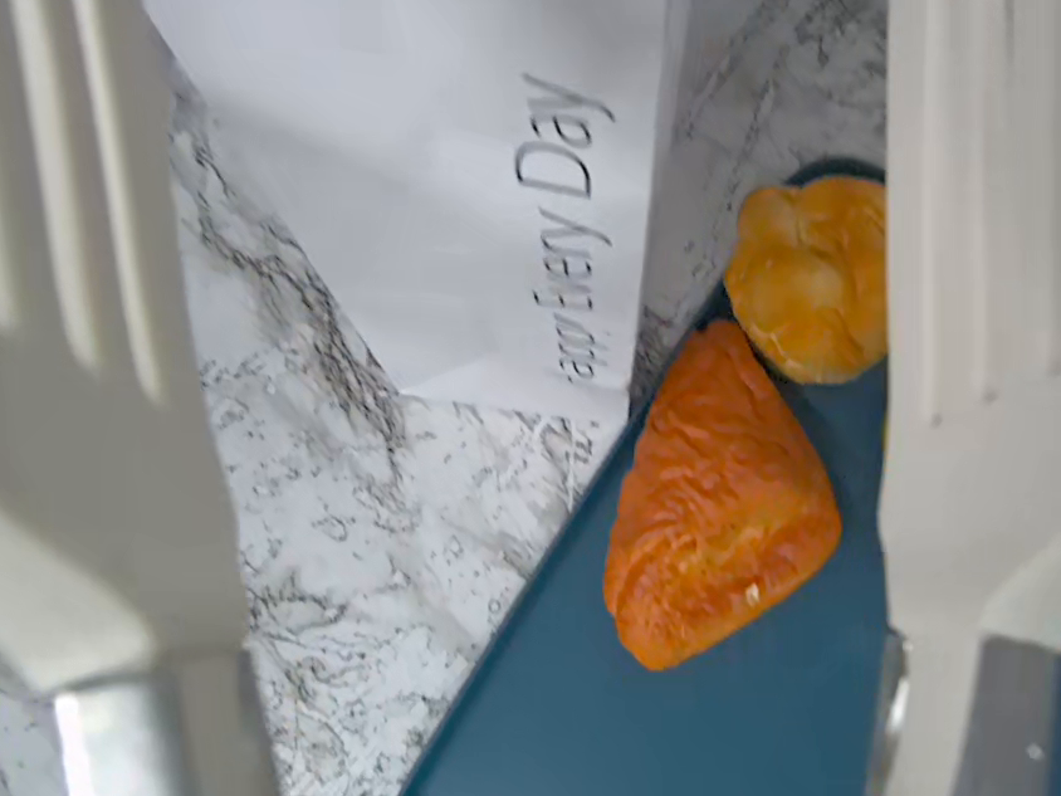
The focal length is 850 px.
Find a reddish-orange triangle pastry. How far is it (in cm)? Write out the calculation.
Pixel: (724, 530)
Edges: (609, 548), (801, 428)
Span in pixels = √((801 − 609)² + (548 − 428)²) = 226 px
Real span ≈ 9.5 cm
Depth = focal length × real span / span in pixels = 850 × 9.5 / 226 = 35.7 cm
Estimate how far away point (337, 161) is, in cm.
22.5
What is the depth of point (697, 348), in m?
0.381
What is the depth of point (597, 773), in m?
0.365
